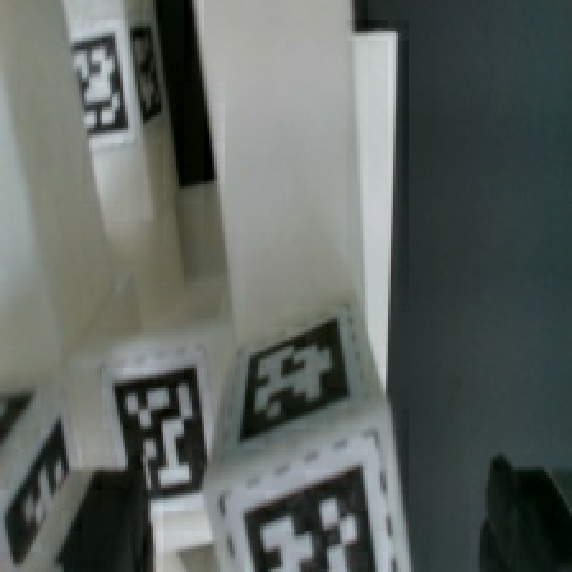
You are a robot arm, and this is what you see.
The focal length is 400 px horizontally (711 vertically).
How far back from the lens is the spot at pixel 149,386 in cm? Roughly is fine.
12
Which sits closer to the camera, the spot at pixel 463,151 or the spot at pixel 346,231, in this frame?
spot at pixel 346,231
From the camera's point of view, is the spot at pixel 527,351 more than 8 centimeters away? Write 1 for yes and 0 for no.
1
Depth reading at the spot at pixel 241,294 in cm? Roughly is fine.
10
